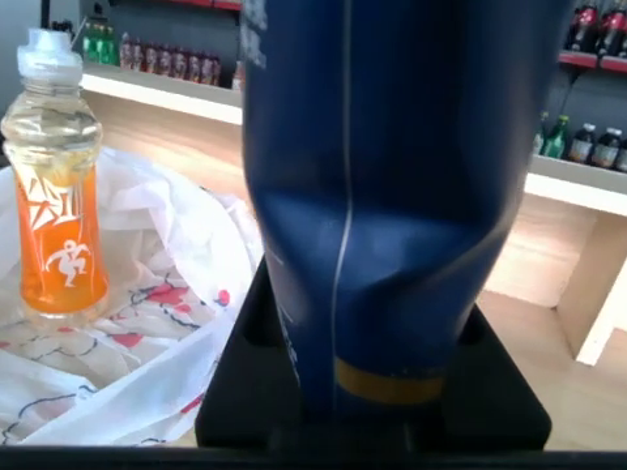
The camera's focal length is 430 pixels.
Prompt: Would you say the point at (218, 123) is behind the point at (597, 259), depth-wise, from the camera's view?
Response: yes

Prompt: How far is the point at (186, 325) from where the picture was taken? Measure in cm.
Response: approximately 39.6 cm

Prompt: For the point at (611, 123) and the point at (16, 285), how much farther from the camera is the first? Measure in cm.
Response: approximately 114.6 cm

